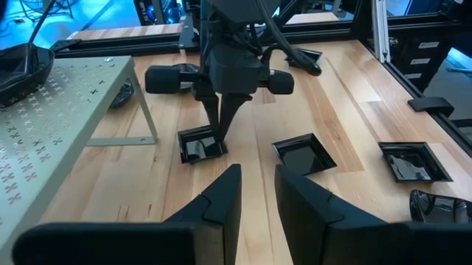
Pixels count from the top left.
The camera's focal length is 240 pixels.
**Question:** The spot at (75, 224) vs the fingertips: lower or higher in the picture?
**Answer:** lower

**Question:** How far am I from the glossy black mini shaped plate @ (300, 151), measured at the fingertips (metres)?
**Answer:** about 0.23 m

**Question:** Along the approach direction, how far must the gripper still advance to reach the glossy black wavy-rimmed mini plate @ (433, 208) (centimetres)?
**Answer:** about 11 cm

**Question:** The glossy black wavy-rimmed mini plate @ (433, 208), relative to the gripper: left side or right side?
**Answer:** right

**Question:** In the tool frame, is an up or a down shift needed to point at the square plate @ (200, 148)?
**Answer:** down

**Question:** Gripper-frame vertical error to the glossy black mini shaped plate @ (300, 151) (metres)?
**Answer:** 0.08 m down

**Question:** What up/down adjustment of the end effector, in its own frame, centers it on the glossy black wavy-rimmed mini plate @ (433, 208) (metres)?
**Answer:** 0.10 m down

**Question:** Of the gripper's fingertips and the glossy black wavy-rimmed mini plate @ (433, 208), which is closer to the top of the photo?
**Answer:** the gripper's fingertips

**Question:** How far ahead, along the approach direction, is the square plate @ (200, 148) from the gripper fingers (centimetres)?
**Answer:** about 22 cm

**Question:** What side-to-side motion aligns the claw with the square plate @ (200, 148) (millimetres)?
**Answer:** 63 mm to the left

